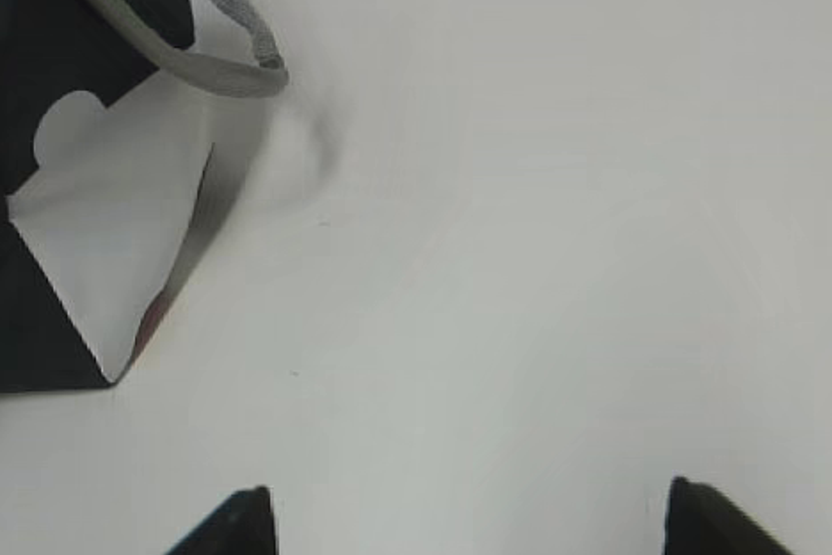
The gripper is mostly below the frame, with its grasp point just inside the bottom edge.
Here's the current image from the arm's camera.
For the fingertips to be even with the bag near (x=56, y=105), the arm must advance 27.9cm.
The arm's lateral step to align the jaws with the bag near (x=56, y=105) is 16.4cm to the left.
